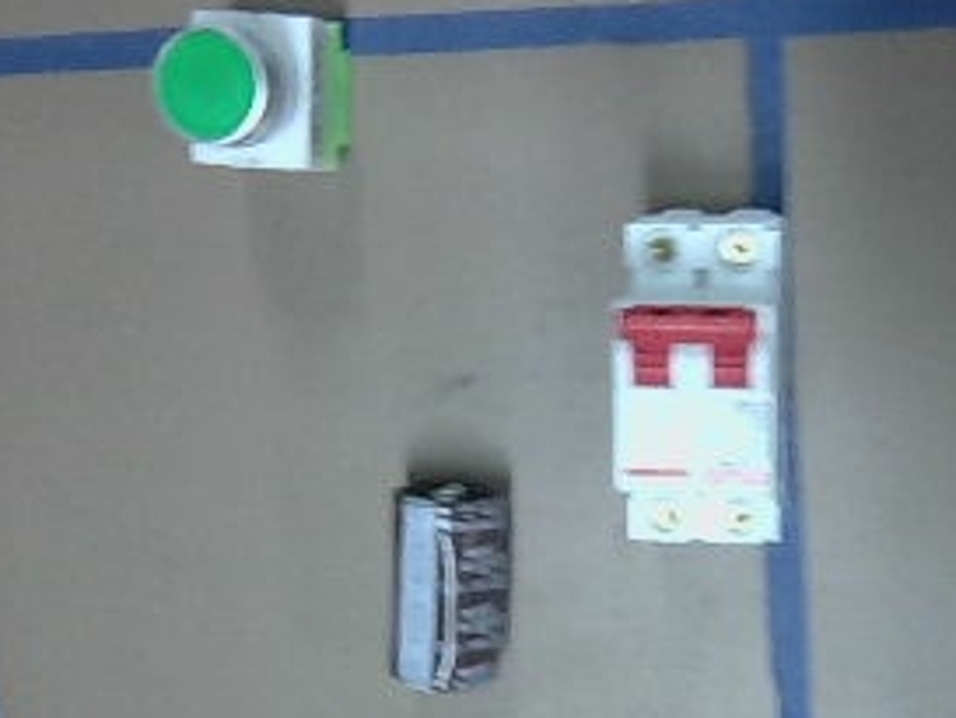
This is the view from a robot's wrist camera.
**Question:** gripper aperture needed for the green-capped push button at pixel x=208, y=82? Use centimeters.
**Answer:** 2.5 centimeters

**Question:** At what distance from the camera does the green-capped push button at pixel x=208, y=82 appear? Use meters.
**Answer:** 0.362 meters

